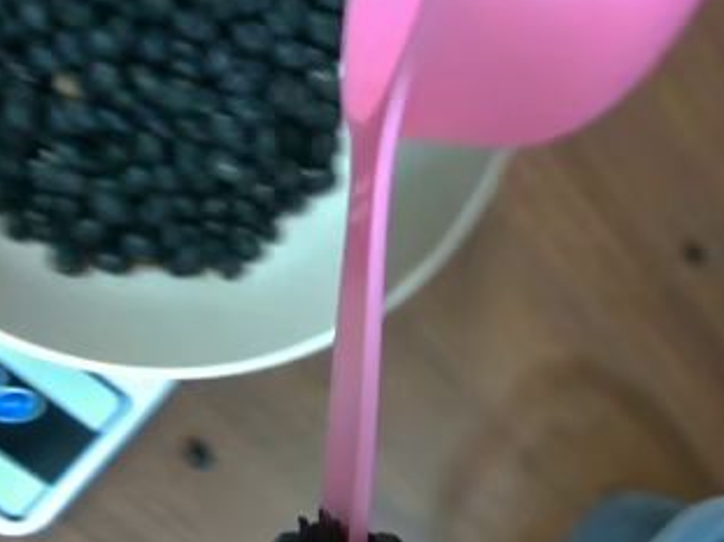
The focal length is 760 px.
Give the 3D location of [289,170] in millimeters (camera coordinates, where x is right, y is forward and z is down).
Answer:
(-21, 221, -29)

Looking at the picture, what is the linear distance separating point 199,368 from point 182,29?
9.2 cm

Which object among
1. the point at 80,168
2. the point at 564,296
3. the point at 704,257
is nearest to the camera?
the point at 80,168

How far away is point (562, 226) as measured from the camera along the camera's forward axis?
323mm

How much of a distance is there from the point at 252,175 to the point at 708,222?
0.237 metres

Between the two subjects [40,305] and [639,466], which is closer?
[40,305]

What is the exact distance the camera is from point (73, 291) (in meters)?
0.189

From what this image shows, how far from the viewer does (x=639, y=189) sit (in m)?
0.336

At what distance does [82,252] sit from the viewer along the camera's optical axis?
20.3 centimetres

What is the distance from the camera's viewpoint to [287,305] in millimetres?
195

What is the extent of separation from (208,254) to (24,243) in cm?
4.9

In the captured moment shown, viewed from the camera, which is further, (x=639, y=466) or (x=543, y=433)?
(x=639, y=466)

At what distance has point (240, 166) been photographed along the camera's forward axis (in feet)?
0.688

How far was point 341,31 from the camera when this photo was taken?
8.82 inches

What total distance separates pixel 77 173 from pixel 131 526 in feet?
0.452

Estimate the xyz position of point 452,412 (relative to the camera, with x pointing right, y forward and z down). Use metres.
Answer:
(0.038, 0.313, 0.059)

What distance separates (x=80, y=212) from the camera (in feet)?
0.662

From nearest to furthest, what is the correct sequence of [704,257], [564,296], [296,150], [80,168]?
[80,168], [296,150], [564,296], [704,257]

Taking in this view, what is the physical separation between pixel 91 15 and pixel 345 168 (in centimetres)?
8.2

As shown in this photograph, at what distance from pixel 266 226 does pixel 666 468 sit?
24.8cm

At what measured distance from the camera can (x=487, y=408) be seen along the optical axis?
1.048 ft

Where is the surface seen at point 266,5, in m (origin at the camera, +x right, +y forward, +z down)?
(-0.027, 0.213, -0.074)

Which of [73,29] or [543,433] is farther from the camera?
[543,433]
